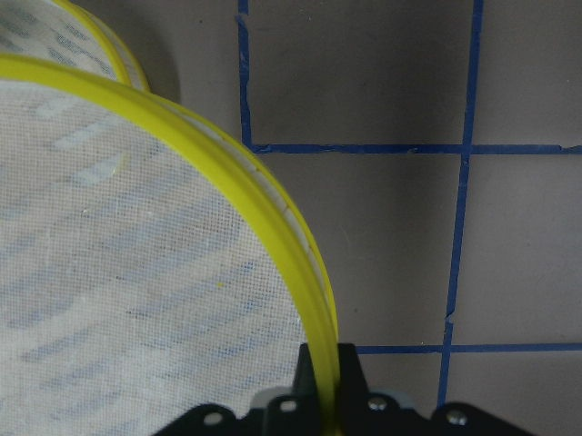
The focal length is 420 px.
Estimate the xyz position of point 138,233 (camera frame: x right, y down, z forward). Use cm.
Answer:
(-5.8, 0.6, 15.9)

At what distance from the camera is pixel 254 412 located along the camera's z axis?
11.8 centimetres

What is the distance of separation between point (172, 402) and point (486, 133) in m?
0.42

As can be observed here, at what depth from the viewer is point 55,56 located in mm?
404

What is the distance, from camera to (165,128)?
0.12m

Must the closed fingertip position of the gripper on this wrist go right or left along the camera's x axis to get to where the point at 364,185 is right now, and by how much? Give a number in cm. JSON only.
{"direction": "right", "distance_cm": 6.6}

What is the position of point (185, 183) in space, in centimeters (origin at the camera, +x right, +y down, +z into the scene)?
(-3.9, -1.2, 15.1)

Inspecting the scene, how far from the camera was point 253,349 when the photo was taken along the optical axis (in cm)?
16.1

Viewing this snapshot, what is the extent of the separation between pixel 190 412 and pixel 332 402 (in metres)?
0.04

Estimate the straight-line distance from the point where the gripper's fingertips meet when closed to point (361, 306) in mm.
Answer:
345

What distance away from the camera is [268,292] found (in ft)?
0.51

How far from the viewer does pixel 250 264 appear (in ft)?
0.51

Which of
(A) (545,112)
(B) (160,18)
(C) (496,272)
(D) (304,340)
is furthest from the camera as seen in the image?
(C) (496,272)

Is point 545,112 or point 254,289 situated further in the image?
point 545,112

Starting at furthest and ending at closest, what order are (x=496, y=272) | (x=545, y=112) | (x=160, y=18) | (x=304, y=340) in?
1. (x=496, y=272)
2. (x=545, y=112)
3. (x=160, y=18)
4. (x=304, y=340)

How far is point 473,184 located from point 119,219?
40.7 cm

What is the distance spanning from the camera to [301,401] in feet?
0.38

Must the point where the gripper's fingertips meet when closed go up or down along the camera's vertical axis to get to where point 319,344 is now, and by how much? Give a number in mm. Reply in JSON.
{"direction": "up", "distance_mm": 20}

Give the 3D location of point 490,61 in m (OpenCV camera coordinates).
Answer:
(0.205, -0.163, 0.438)

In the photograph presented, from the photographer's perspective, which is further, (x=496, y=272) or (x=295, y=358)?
(x=496, y=272)

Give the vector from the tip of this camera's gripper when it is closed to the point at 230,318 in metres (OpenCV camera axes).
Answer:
(-0.036, -0.019, 0.001)

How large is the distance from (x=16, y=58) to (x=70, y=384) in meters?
0.12

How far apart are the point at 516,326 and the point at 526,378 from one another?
73 mm

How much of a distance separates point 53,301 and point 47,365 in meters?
0.03

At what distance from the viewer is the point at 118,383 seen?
169 millimetres

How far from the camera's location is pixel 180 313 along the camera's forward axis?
6.41 inches

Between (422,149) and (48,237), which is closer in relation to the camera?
(48,237)
